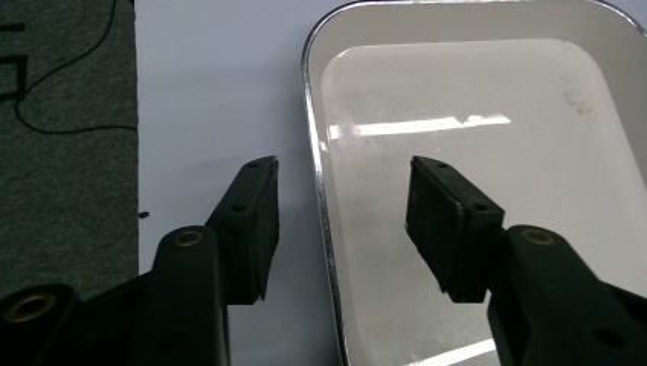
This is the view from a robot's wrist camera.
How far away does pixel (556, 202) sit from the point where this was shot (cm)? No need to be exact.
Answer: ~13 centimeters
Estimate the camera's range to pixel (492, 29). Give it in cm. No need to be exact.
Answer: ~14 centimeters
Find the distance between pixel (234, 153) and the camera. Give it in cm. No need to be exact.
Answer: ~13 centimeters
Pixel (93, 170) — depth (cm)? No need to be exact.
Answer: ~73 centimeters
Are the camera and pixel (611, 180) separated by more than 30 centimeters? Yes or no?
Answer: no
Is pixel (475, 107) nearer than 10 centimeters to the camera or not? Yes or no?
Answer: no
